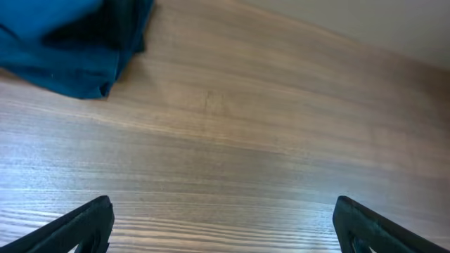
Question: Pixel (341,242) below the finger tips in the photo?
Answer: yes

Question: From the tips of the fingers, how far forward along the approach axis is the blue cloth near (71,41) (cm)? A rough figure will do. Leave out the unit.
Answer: 26

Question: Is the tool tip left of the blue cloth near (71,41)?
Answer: no

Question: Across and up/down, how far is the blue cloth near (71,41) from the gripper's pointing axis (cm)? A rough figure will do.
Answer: left by 21; up by 4

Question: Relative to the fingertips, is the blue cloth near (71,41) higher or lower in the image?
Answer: higher

